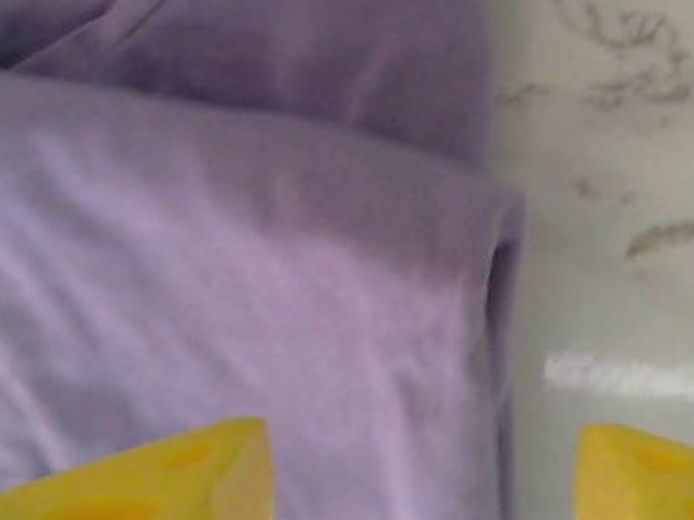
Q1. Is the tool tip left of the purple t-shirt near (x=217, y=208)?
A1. no

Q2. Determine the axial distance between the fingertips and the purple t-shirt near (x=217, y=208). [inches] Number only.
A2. 1.4

